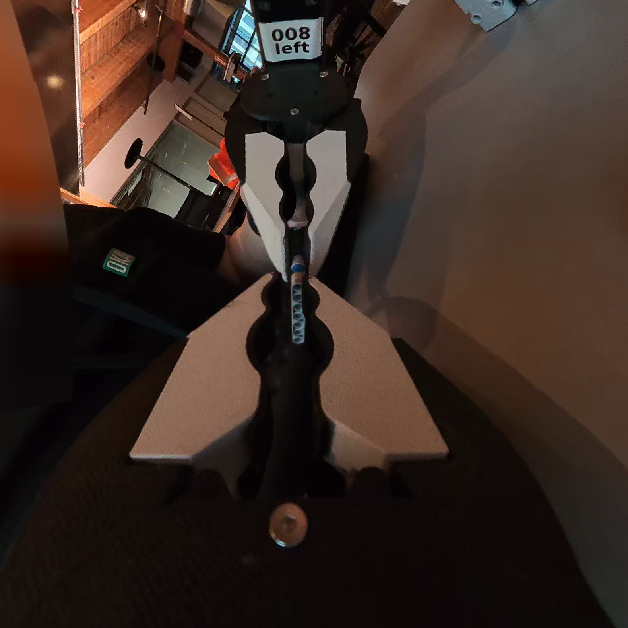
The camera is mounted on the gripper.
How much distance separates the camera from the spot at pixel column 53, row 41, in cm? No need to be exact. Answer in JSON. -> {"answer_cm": 261}
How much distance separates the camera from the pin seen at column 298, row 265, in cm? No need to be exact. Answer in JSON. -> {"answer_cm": 17}
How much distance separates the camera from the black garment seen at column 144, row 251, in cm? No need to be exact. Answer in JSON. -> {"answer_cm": 36}
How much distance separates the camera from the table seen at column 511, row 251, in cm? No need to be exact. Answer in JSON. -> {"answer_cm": 13}
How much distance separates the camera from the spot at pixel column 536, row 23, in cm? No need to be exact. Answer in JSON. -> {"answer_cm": 18}
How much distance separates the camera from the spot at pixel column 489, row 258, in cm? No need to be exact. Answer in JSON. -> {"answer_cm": 14}
